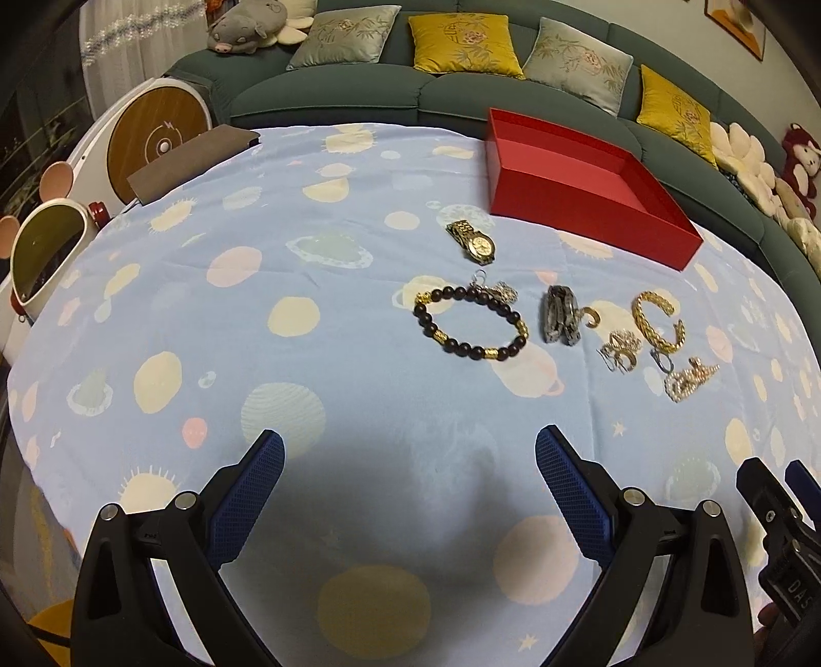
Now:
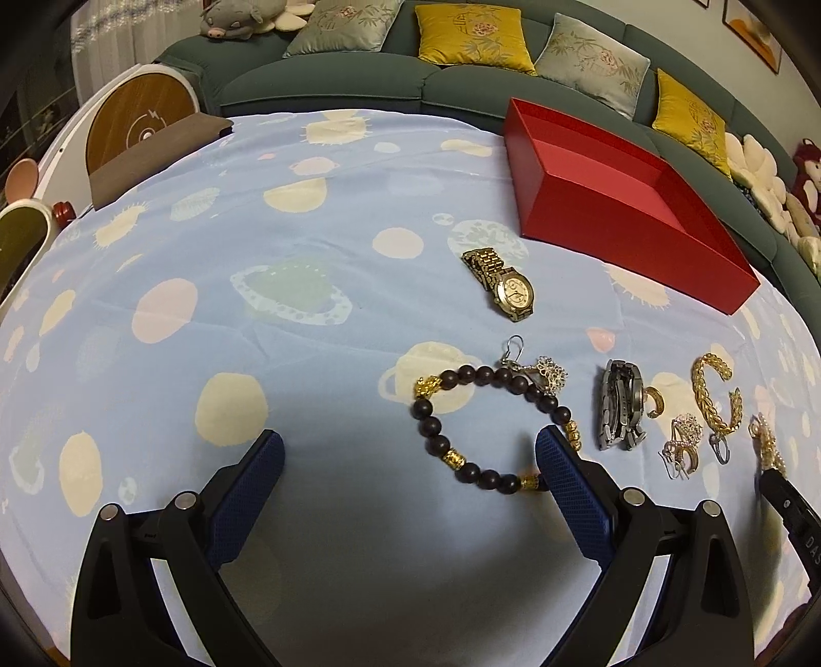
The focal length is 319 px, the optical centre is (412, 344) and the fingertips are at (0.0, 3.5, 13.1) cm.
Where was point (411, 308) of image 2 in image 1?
[412, 257]
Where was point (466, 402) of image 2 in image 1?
[448, 308]
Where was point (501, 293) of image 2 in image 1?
[470, 246]
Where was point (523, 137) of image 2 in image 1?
[494, 141]
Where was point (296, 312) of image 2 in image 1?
[336, 261]
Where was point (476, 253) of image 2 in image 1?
[455, 223]
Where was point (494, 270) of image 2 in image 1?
[467, 233]
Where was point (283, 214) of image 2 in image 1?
[319, 203]
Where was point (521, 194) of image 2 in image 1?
[492, 185]
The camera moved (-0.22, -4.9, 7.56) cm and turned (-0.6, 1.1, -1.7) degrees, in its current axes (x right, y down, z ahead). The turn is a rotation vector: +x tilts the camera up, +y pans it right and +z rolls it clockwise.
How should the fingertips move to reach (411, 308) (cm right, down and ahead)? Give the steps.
Same point in image 1: (412, 257)
Lens distortion: small
Without the rotation = (412, 257) rotated by (0.6, -1.1, 1.7) degrees = (409, 253)
Disparity in y = 253 - 308 = -55 px
Pixels from centre = 253 - 344 = -91 px
Depth = (focal length * move down - pixels from centre * move ahead) / disparity = (319 * (-4.9) - (-91) * 7.56) / (-55) = (-1563.1 - (-687.96)) / (-55) = -875.14 / (-55) = 15.9 cm
Right of the camera = (x - centre x) * depth / focal length = (411 - 412) * 15.9 / 319 = 0.0 cm
Down from the camera = (y - centre y) * depth / focal length = (308 - 344) * 15.9 / 319 = -1.8 cm
From the fingertips = (right, down, depth) - fingertips = (0.0, -1.8, 15.9) - (0.0, 3.5, 13.1) = (0.0, -5.3, 2.8) cm
If I closed now, would that point be between the fingertips? no
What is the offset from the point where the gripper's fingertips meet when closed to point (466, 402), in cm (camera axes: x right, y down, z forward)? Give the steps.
Same point in image 1: (448, 308)
Lens distortion: small
Without the rotation = (448, 308) rotated by (0.6, -1.1, 1.7) degrees = (443, 306)
Disparity in y = 306 - 402 = -96 px
Pixels from centre = 306 - 344 = -38 px
Depth = (focal length * move down - pixels from centre * move ahead) / disparity = (319 * (-4.9) - (-38) * 7.56) / (-96) = (-1563.1 - (-287.28)) / (-96) = -1275.82 / (-96) = 13.3 cm
Right of the camera = (x - centre x) * depth / focal length = (466 - 412) * 13.3 / 319 = 2.3 cm
Down from the camera = (y - centre y) * depth / focal length = (402 - 344) * 13.3 / 319 = 2.4 cm
From the fingertips = (right, down, depth) - fingertips = (2.3, 2.4, 13.3) - (0.0, 3.5, 13.1) = (2.3, -1.1, 0.2) cm
If I closed now, would that point be between the fingertips? maybe
